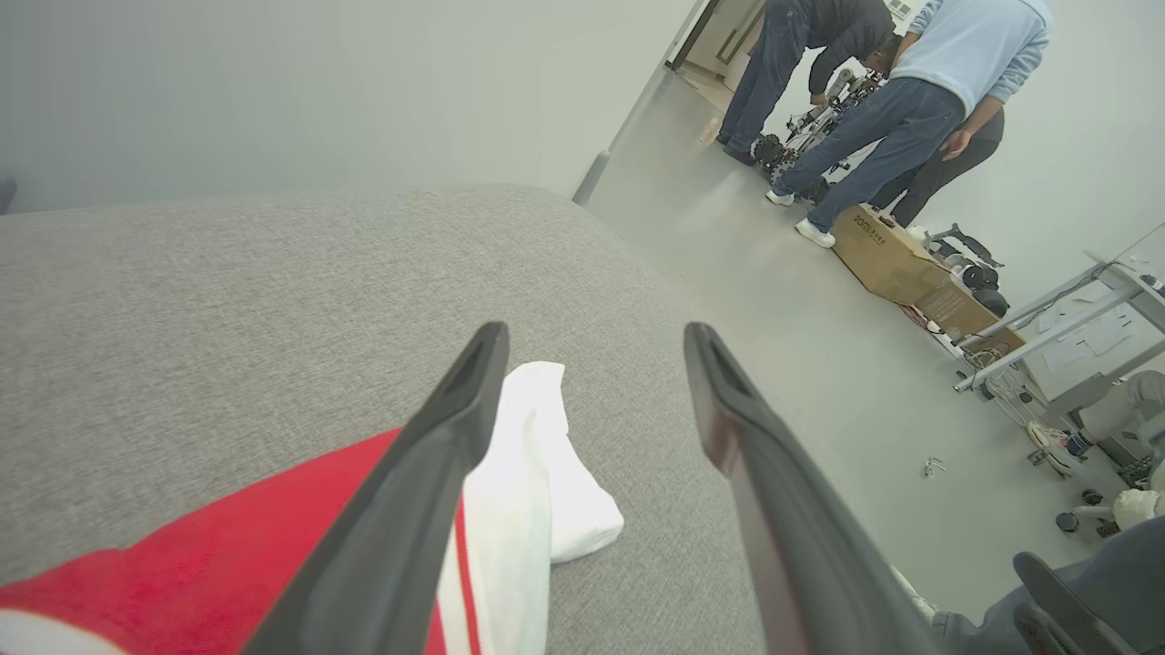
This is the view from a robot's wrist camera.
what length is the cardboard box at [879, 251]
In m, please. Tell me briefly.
0.62 meters end to end.

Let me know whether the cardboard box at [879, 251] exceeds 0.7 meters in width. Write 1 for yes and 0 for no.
0

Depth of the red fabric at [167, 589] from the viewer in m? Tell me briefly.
It's roughly 0.12 meters from the lens.

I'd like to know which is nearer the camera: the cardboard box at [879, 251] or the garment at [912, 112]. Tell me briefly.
The garment is nearer the lens.

